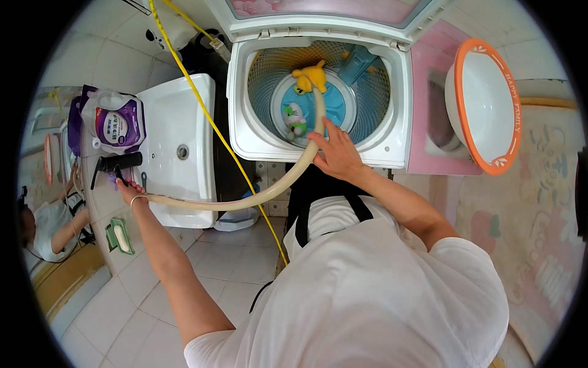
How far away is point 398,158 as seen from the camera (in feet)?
1.441

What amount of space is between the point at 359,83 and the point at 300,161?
0.567 m

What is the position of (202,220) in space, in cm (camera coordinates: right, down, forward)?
(-31.9, 8.1, 52.2)

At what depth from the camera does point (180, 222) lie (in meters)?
0.530

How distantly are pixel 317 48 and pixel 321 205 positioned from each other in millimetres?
601

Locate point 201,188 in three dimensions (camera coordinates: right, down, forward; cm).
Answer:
(-31.1, -1.8, 50.6)

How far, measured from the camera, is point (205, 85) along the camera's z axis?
424mm

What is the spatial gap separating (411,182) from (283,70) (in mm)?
1216

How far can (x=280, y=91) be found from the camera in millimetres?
847

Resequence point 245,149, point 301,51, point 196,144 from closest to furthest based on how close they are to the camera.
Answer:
point 245,149, point 196,144, point 301,51

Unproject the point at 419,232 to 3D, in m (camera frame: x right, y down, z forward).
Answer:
(0.238, 0.080, 0.332)

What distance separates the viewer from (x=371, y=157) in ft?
1.464

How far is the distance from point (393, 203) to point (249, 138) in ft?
1.177

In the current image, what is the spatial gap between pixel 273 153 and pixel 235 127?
114 millimetres

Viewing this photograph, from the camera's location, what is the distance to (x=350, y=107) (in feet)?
2.857

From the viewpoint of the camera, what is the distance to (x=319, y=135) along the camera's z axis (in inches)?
15.20

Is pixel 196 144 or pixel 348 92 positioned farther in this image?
pixel 348 92

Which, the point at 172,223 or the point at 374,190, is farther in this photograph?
the point at 172,223

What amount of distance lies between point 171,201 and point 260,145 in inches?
12.81

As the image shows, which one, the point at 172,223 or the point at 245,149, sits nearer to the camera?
the point at 245,149

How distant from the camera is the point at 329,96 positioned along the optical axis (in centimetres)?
82.8

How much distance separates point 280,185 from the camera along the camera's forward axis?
0.415m

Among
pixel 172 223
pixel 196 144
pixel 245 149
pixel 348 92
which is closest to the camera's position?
pixel 245 149
